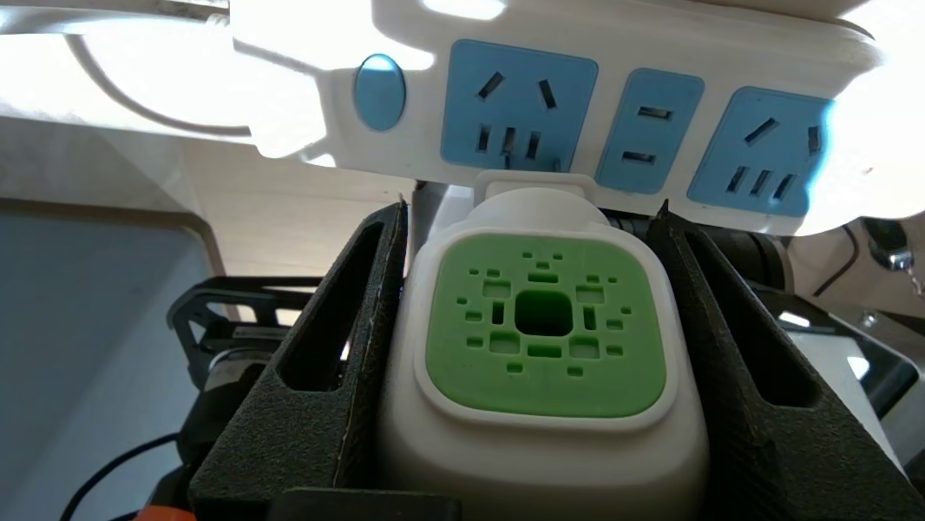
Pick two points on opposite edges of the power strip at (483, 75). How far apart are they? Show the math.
Actual size ≈ 15.9 cm
Edge pixels: (234, 37), (852, 132)
Size in the image = √((852 − 234)² + (132 − 37)²) = 625 px
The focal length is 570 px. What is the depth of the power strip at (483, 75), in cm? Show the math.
Depth = focal length × actual size / size in the image = 570 × 15.9 / 625 = 14.5 cm
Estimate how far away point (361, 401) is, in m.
0.074
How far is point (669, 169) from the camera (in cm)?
15.4
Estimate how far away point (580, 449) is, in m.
0.070
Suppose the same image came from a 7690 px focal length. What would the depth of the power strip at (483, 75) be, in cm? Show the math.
Depth = focal length × actual size / size in the image = 7690 × 15.9 / 625 = 195.6 cm
